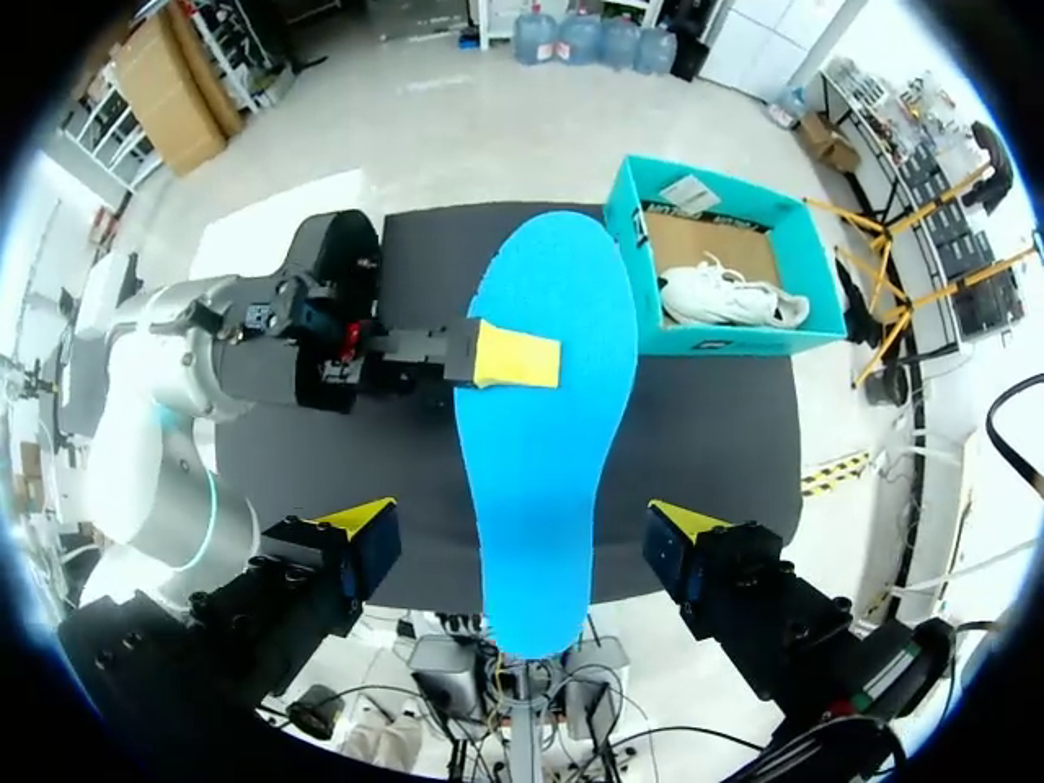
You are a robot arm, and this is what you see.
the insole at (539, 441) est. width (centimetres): 7
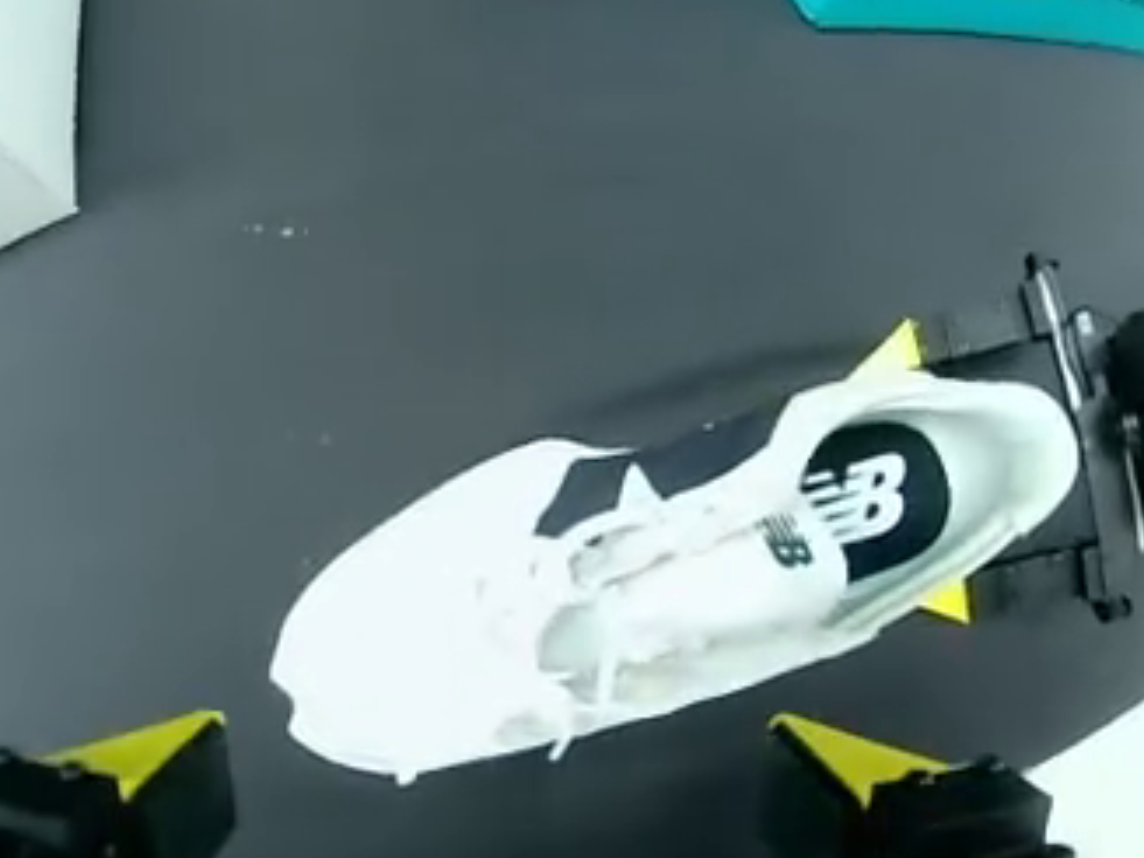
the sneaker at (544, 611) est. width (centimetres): 9
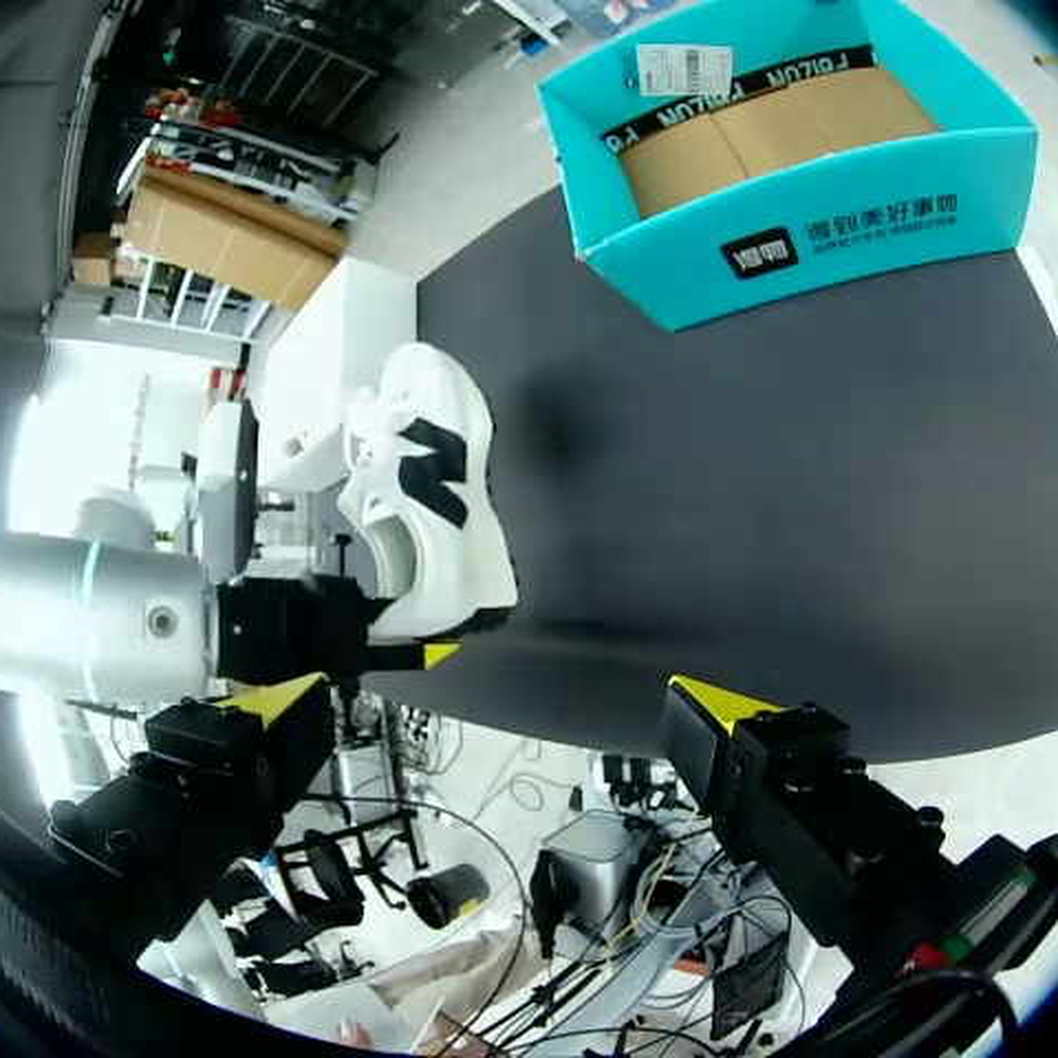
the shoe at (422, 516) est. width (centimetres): 13
